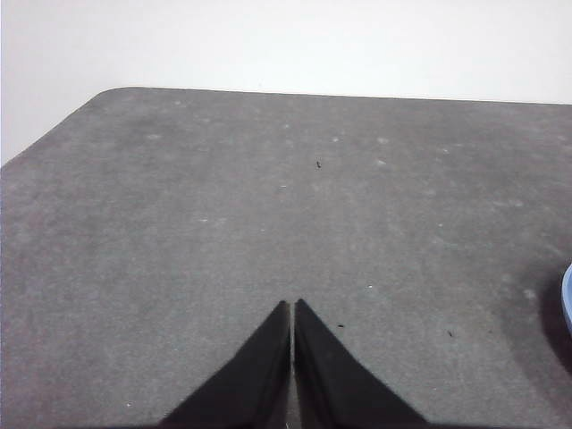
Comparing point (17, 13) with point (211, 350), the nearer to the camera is point (211, 350).
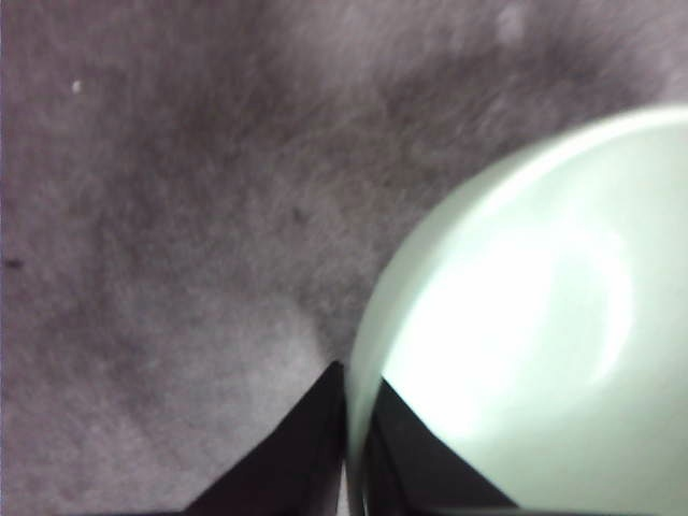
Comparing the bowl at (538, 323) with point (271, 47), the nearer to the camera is point (271, 47).
